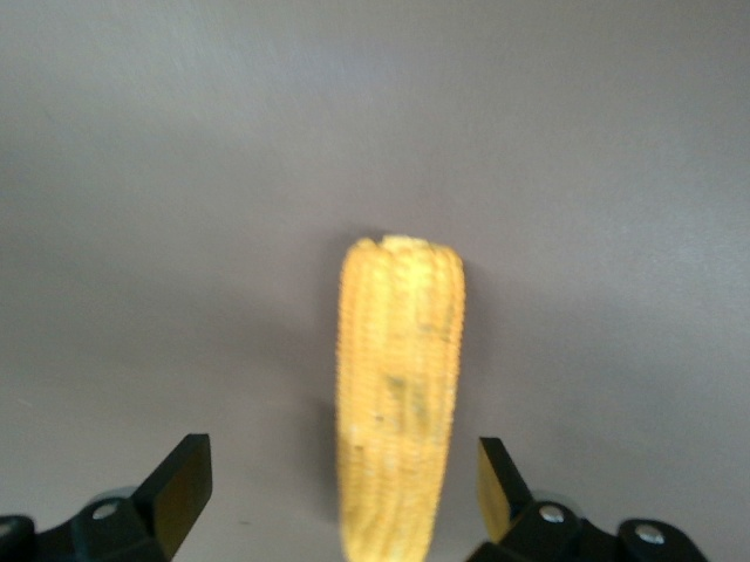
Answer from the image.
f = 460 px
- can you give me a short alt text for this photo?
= gripper reaching toward an ear of corn
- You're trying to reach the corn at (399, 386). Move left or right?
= right
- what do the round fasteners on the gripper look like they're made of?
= they look like shiny metal.
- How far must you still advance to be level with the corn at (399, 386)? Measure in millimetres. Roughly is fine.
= 11
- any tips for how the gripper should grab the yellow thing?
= squeeze gently across its narrow sides
